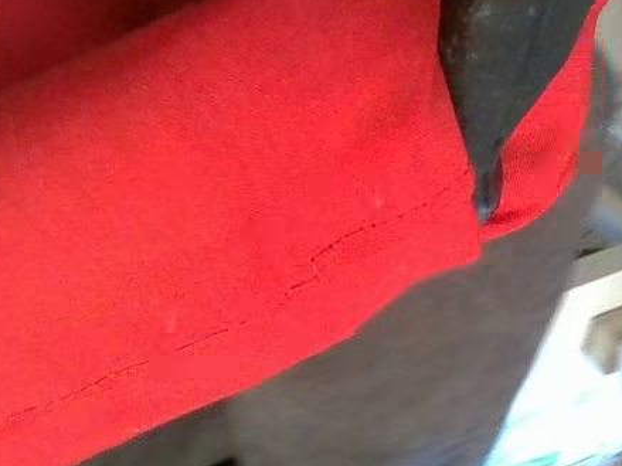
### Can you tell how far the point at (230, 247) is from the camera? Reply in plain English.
Maybe 2.5 inches.

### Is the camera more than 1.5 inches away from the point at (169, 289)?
yes

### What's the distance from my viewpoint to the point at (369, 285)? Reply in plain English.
It's 2.9 inches away.

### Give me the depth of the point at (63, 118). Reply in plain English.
Approximately 2.3 inches.

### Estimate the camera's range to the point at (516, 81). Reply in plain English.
Maybe 2.3 inches.

